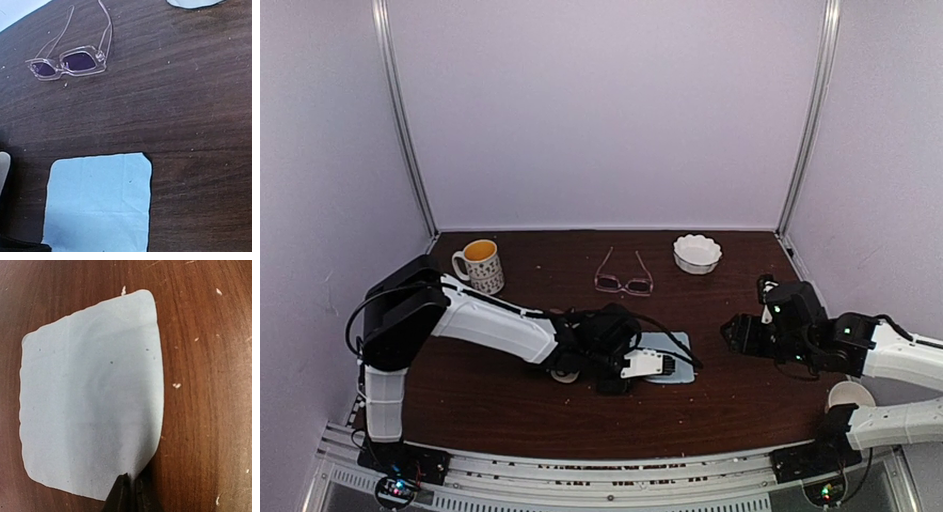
Input: So how far away from us is the blue cloth at (100, 216) in this picture in cm? Roughly is fine. Digits only.
Output: 25
Input: Give me the range from the camera to pixel (170, 168). (Unit: cm) Roughly is fine. Digits only.
Output: 23
Input: i need the depth for pixel (199, 217)
(Unit: cm) Roughly is fine. Digits only.
Output: 20
Input: Please report the distance between the lens and pixel (106, 12). (Unit: cm) Roughly is fine. Digits only.
Output: 40
Input: Please report the distance between the lens and pixel (158, 6). (Unit: cm) Roughly is fine. Digits only.
Output: 35
